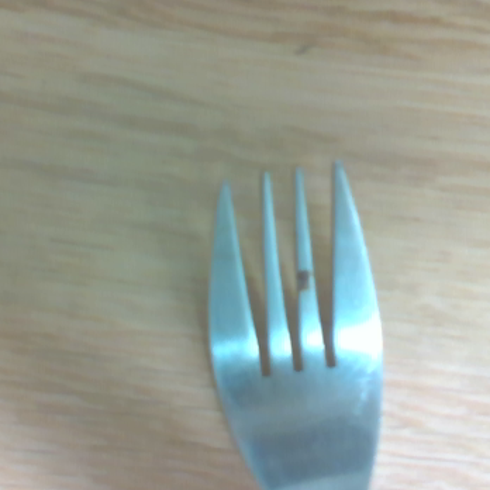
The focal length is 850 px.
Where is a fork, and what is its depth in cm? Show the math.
Location: (304, 420)
Edge pixels: (219, 392), (381, 369)
Span in pixels = √((381 - 219)² + (392 - 369)²) = 164 px
Actual span ≈ 2.7 cm
Distance = focal length · actual span / span in pixels = 850 · 2.7 / 164 = 14.0 cm
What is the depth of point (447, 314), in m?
0.14
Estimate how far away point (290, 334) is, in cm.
14.3
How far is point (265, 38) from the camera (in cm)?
14.3
